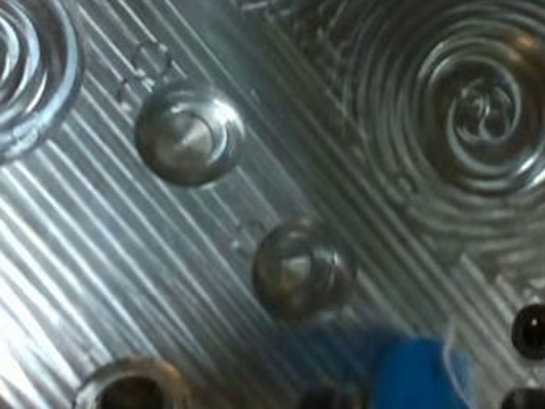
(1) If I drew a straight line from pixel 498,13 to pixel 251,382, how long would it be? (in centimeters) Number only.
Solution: 8.0
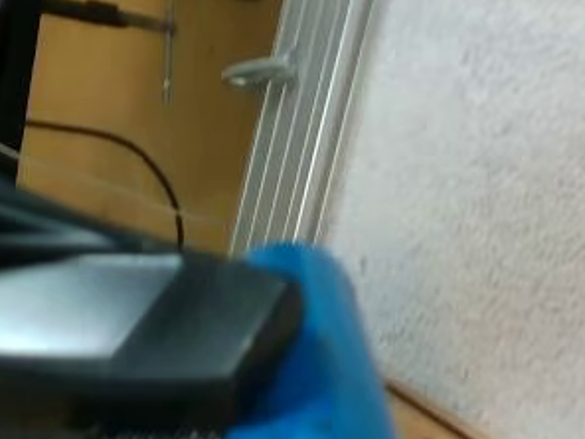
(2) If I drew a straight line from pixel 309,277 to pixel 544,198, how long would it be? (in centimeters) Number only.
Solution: 38.1
